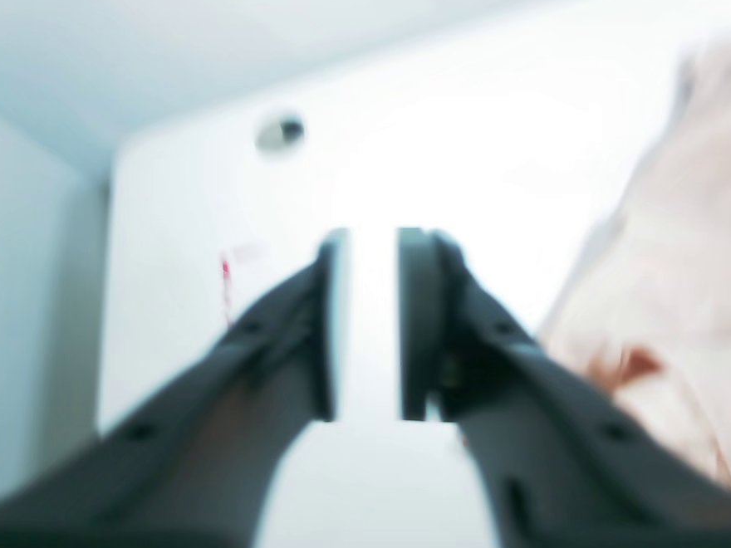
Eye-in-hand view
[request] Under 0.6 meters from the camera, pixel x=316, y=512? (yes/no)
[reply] yes
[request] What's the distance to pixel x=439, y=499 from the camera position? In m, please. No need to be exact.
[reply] 0.34
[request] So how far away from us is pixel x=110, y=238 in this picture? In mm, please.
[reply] 548
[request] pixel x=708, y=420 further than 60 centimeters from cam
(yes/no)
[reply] no
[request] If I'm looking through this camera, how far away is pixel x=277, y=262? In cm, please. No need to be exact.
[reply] 47
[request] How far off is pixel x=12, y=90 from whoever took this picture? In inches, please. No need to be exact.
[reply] 24
